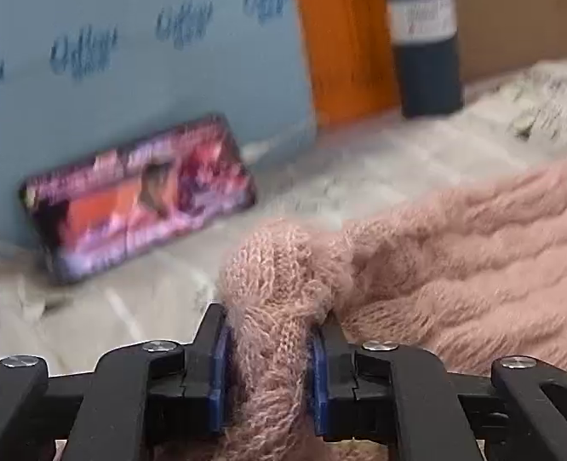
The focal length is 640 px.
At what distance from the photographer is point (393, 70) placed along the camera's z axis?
633mm

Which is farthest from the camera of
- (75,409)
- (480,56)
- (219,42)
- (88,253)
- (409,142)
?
(480,56)

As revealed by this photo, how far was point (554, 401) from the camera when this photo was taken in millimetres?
87

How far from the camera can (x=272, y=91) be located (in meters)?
0.507

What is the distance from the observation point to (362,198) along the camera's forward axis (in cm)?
40.2

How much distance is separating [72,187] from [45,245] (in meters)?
0.042

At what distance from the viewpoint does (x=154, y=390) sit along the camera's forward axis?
9.7cm

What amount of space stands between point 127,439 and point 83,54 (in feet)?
1.193

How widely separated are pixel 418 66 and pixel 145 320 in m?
0.374

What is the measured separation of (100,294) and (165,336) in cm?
6.9

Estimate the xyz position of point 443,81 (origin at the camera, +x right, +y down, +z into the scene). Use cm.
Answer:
(15.0, -13.7, 57.0)

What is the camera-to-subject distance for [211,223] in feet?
1.401

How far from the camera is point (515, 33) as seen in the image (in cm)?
70.1

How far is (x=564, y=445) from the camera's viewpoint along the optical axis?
71 mm

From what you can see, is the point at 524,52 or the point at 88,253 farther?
the point at 524,52

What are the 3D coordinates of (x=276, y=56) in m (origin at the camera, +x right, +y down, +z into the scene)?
(-0.006, -0.141, 0.506)

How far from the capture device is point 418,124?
1.831 ft

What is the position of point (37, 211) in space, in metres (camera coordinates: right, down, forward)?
(-0.152, -0.009, 0.374)

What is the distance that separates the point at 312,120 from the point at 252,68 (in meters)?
0.083

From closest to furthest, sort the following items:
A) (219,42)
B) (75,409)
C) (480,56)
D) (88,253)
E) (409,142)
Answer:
1. (75,409)
2. (88,253)
3. (219,42)
4. (409,142)
5. (480,56)

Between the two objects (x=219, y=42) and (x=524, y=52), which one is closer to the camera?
(x=219, y=42)

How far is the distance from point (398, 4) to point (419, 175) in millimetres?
211
